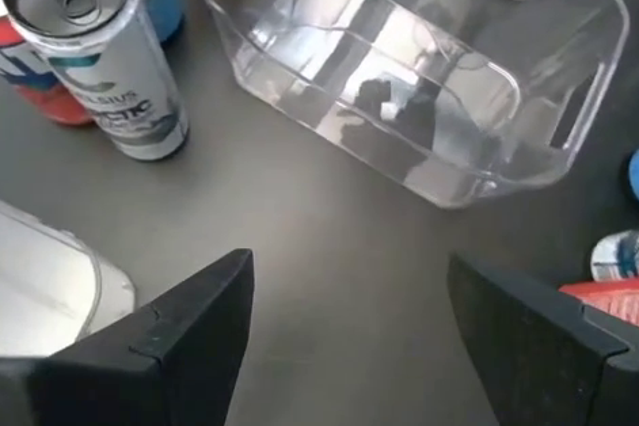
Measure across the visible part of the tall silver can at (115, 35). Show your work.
True span ≈ 5.5 cm
Edges: (63, 81), (144, 11)
Span in the image = √((144 − 63)² + (81 − 11)²) = 107 px
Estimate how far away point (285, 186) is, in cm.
34.6
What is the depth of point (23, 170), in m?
0.33
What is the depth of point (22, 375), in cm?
3.3
